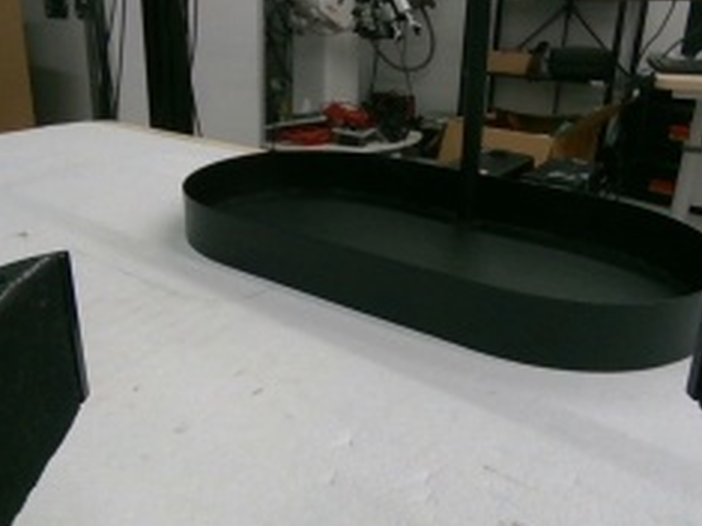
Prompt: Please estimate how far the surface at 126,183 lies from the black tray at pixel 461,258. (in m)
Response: 0.265 m

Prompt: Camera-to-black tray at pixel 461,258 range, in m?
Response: 0.363 m

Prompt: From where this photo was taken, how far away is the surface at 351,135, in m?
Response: 3.077 m

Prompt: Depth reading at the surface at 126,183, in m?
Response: 0.481 m

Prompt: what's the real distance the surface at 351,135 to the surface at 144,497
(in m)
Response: 2.971 m

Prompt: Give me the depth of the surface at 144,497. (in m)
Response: 0.184 m

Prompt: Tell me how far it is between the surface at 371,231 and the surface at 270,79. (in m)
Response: 2.934 m

